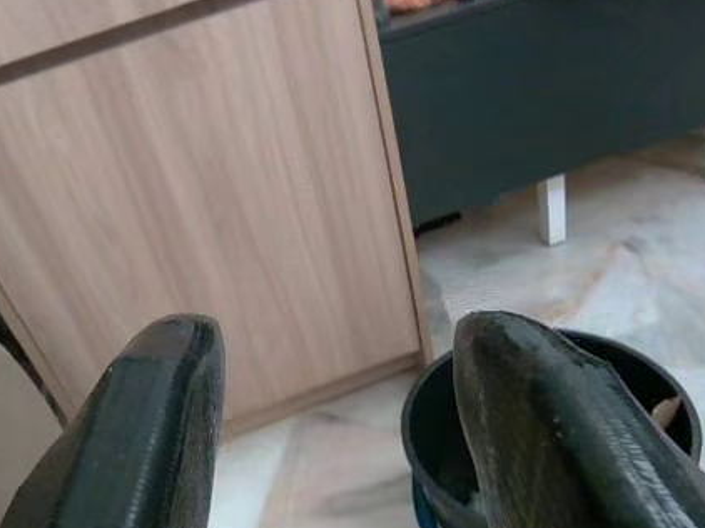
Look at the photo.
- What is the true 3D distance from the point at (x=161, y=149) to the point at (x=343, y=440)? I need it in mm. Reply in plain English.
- The distance is about 541 millimeters.
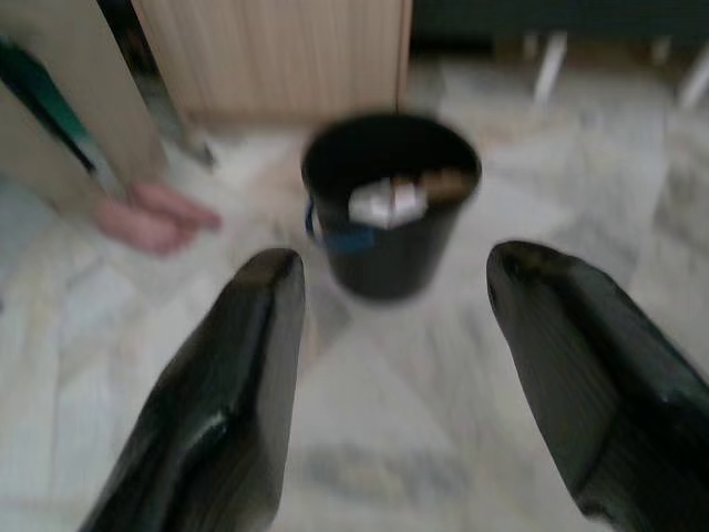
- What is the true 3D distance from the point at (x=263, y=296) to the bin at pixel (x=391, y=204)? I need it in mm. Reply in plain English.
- The distance is about 581 millimeters.
